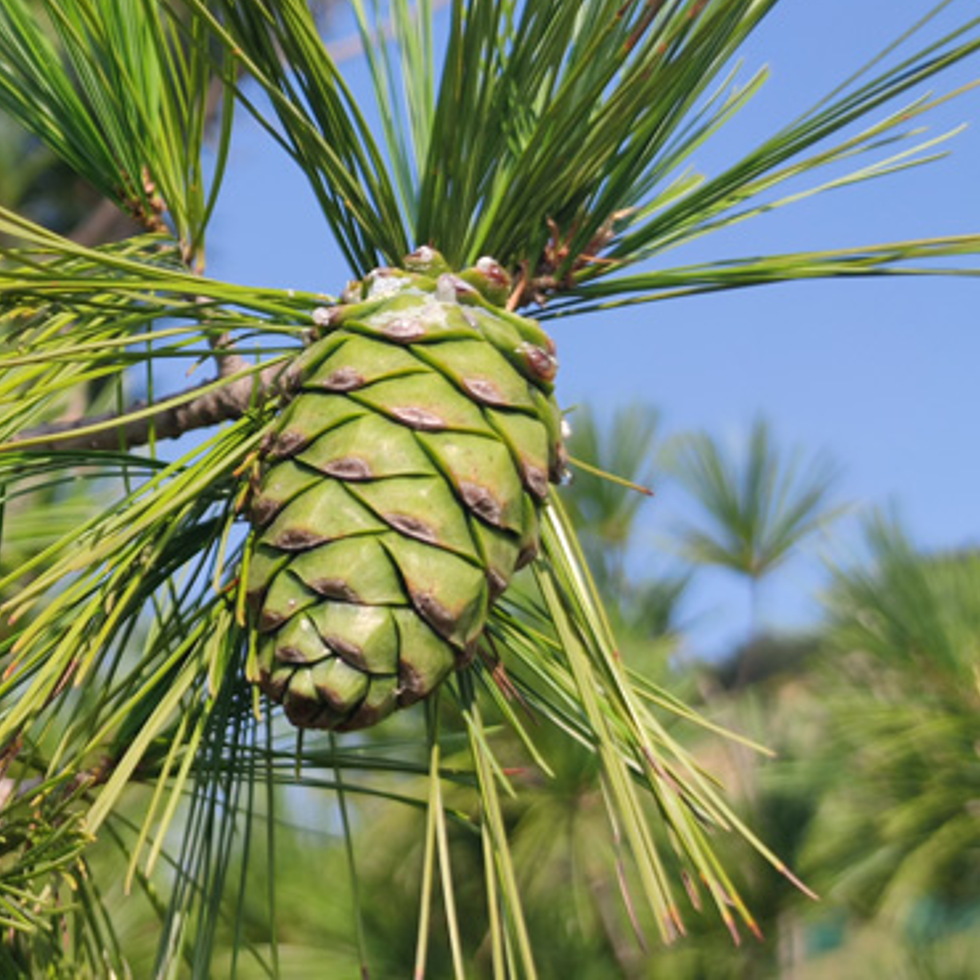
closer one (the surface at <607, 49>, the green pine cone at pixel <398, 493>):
green pine cone at pixel <398, 493>
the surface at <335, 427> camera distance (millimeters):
460
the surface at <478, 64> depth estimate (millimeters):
496
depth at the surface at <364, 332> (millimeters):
473
